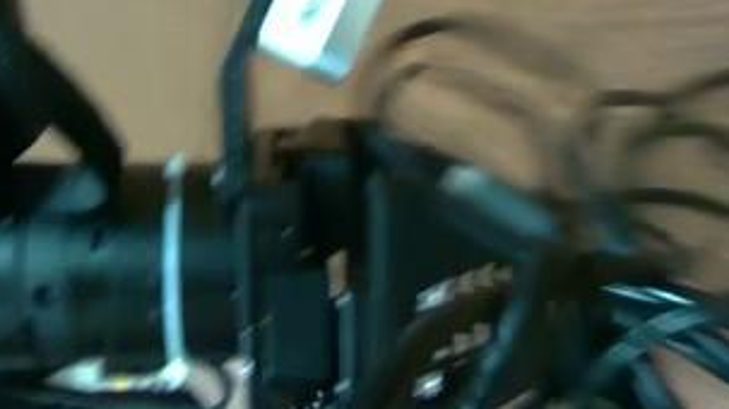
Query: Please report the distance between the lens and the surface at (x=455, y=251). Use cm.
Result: I'd estimate 17.4 cm.
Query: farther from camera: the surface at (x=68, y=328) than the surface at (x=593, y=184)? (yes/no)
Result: no
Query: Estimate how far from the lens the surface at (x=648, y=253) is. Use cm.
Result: It's roughly 45.5 cm from the lens.
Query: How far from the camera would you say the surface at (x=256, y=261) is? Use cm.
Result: The camera is 17.4 cm from the surface at (x=256, y=261).
